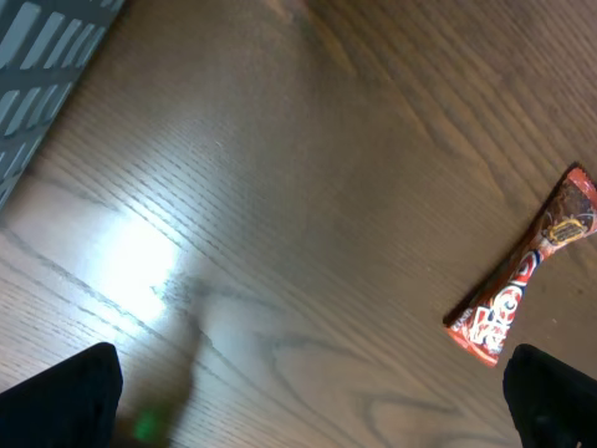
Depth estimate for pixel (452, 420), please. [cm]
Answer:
39.9cm or so.
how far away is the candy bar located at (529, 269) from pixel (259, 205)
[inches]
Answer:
Around 9.0in, point to point.
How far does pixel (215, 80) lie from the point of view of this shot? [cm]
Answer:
28.2cm.
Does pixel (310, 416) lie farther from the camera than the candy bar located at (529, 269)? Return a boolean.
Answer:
True
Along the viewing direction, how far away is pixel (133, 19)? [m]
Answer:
Estimated at 0.266m.
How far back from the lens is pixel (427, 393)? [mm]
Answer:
Somewhere near 385mm.
